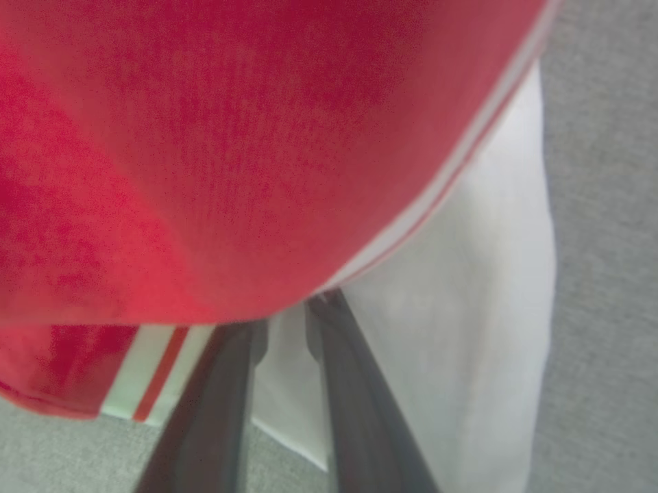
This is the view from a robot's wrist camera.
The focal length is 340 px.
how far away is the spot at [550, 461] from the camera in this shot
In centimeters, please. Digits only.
9.8
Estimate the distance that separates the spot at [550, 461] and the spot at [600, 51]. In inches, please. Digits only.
4.2
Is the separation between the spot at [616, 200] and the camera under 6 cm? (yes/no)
No
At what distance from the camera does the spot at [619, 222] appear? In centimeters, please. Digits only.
8.1
